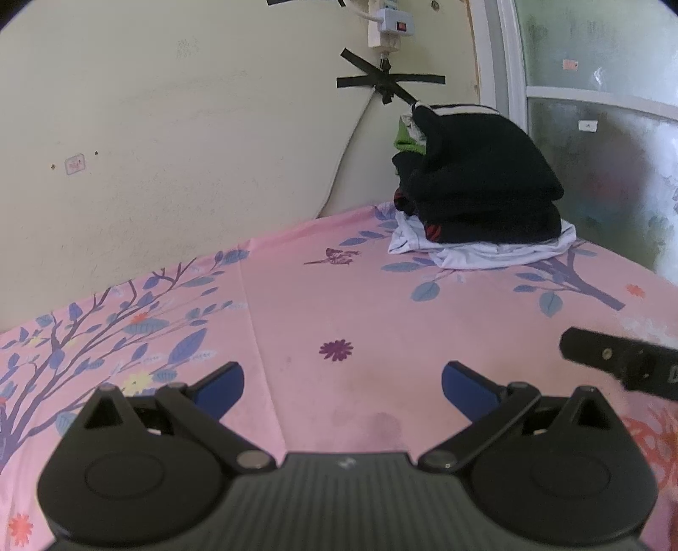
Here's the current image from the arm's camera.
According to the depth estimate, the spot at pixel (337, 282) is 0.335 m from the camera.
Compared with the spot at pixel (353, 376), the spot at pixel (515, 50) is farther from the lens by 0.195 m.
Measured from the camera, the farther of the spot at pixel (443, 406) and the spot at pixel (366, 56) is the spot at pixel (366, 56).
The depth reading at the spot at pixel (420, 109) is 0.365 m.
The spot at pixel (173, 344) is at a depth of 0.256 m.
